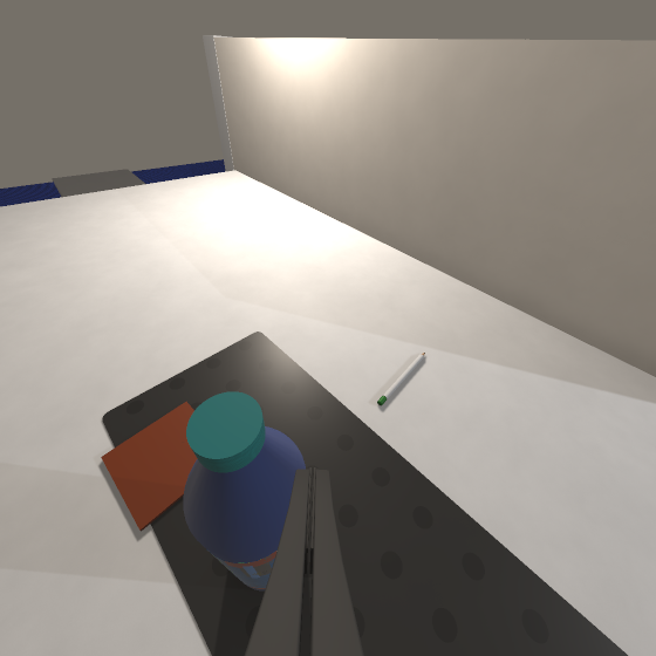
range to the spot at pixel (x=606, y=516)	29.4 centimeters
viewer distance to the spot at pixel (x=45, y=270)	55.9 centimeters
camera proximity the bottle at (x=244, y=496) vs the tile at (x=154, y=466)	The bottle
the pen at (x=400, y=380) range from camera	39.7 centimeters
closer: the spot at pixel (x=627, y=59) or the spot at pixel (x=390, y=262)	The spot at pixel (x=627, y=59)
the spot at pixel (x=116, y=286) or the spot at pixel (x=643, y=371) nearer camera	The spot at pixel (x=643, y=371)
